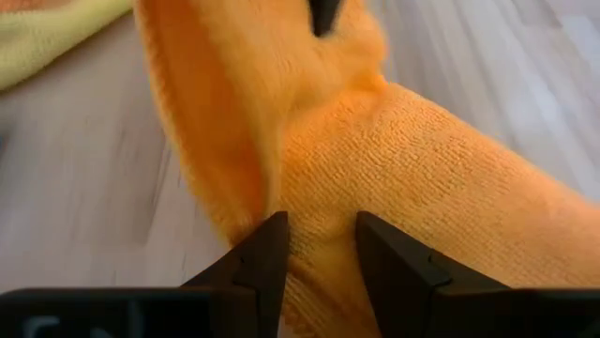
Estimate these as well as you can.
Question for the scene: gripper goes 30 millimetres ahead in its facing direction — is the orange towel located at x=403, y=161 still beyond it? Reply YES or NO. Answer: NO.
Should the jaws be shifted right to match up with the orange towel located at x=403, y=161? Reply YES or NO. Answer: YES.
